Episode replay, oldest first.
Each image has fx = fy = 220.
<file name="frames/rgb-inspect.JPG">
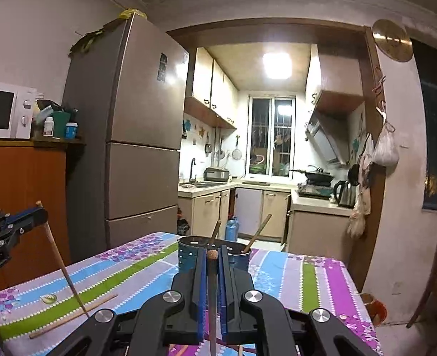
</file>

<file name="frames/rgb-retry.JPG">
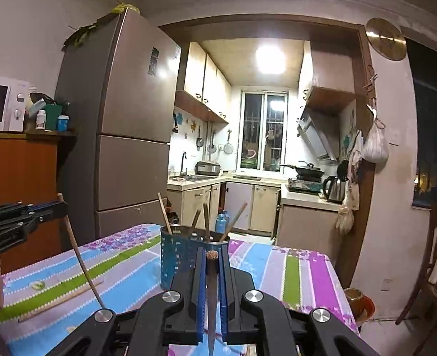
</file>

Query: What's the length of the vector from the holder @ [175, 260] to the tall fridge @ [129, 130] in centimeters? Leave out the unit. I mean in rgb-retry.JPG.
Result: 81
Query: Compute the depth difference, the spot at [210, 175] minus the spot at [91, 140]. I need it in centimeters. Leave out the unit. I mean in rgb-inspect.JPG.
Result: 238
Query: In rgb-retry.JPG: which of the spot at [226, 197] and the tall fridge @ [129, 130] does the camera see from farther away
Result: spot at [226, 197]
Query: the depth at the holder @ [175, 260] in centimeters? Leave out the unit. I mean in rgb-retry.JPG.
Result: 42
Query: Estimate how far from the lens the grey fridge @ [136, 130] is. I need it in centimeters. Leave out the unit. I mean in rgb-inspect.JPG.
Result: 101
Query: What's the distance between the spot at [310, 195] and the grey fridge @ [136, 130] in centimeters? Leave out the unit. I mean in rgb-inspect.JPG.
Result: 170
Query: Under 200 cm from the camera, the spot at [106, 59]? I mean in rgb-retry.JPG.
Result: Yes.
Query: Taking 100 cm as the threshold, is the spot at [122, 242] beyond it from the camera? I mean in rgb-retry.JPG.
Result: No.
